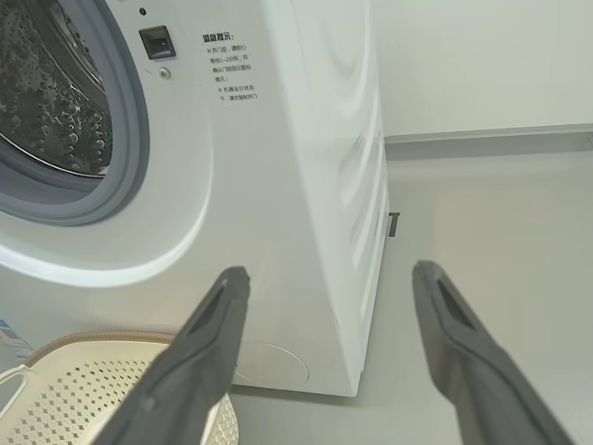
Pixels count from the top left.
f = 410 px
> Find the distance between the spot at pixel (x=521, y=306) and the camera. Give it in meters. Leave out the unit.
0.589
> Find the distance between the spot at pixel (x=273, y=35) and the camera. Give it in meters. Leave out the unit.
0.269
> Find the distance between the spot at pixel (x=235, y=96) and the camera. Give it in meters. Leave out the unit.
0.299
